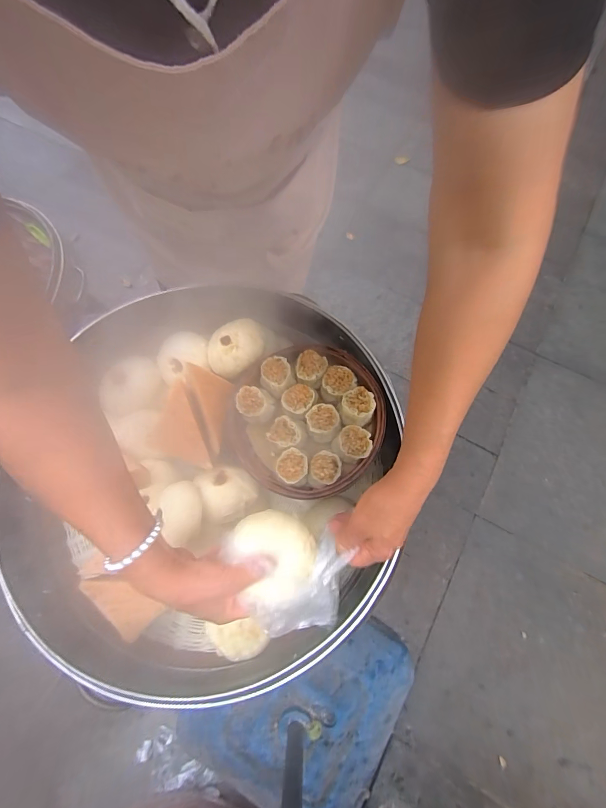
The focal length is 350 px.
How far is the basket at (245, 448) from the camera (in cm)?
44.7
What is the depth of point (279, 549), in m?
0.35
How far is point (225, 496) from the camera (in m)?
0.45
